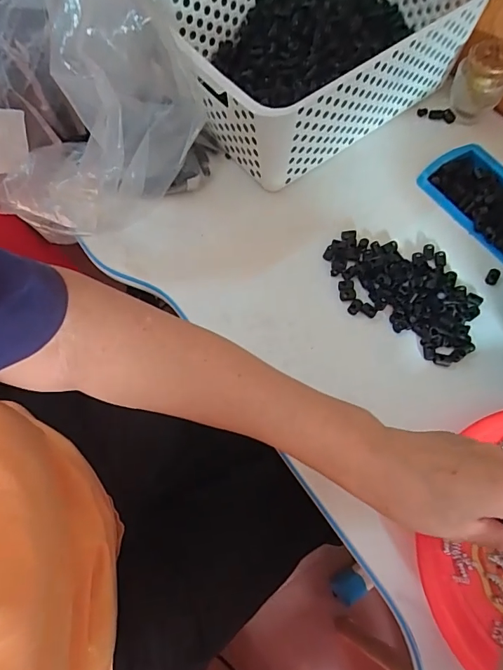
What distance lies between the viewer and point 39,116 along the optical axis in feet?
1.619

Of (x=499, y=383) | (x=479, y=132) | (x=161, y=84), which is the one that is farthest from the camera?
(x=479, y=132)

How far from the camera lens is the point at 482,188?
494mm

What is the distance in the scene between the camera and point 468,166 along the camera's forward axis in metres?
0.519

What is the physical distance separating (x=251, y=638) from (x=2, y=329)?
956mm

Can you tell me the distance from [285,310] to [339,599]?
75.0 cm

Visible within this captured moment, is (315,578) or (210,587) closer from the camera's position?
(210,587)

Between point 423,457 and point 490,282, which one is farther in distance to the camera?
point 490,282

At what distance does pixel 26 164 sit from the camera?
471mm

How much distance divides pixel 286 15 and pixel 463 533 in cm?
55.4

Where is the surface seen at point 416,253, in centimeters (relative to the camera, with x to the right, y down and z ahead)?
(17.0, -8.1, 45.9)

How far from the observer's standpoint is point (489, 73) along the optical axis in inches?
19.87

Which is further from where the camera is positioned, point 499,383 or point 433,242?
point 433,242

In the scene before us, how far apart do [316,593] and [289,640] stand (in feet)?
0.367

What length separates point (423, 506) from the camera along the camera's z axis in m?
0.251

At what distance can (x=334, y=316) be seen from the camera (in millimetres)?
438

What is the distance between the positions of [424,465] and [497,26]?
541mm

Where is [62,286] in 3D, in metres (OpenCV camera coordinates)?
(-0.115, -0.028, 0.271)

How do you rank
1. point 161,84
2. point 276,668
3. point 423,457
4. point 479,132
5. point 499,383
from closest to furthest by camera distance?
1. point 423,457
2. point 499,383
3. point 161,84
4. point 479,132
5. point 276,668

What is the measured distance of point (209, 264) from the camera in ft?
1.539

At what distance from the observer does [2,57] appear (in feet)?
1.454

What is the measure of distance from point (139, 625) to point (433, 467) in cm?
33.4

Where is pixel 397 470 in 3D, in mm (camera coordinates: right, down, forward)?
(86, 82, 251)
